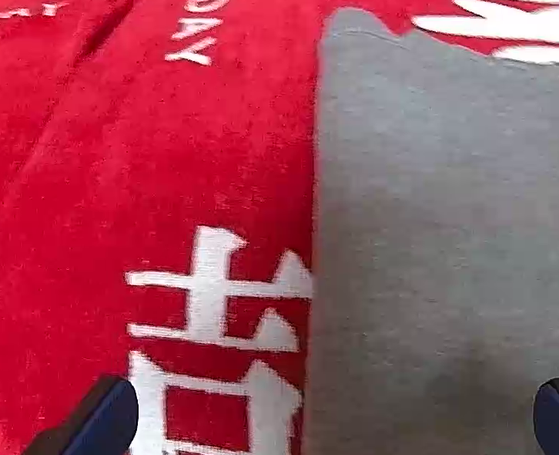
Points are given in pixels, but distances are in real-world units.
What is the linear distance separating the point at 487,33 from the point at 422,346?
253 millimetres

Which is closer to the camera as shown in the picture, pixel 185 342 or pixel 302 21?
pixel 185 342

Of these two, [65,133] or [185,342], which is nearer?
[185,342]

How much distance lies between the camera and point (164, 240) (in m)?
0.230

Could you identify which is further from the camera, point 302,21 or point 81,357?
point 302,21

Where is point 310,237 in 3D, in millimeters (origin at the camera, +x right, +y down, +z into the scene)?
(14, 5, 219)

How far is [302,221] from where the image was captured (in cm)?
22.3

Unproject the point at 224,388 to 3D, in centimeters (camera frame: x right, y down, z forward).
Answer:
(-2.4, 6.8, 19.5)

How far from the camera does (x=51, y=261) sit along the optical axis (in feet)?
0.787

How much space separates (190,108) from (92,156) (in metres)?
0.067

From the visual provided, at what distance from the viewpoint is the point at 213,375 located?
0.647 feet

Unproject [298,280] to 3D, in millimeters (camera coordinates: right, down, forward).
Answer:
(8, 23, 209)

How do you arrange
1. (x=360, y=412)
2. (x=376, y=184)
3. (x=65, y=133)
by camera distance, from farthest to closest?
(x=65, y=133)
(x=376, y=184)
(x=360, y=412)

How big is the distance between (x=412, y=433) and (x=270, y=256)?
0.349 ft

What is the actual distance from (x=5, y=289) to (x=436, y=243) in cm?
22.9

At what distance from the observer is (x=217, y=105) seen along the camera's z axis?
274mm

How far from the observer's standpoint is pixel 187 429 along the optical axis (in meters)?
0.191

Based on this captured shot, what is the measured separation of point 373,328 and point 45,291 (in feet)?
0.575

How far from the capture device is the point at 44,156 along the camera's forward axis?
11.44 inches

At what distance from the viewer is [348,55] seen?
0.726ft

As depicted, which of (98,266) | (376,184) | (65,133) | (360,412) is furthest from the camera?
(65,133)

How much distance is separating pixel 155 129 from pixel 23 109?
0.489ft

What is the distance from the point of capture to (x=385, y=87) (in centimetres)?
21.0
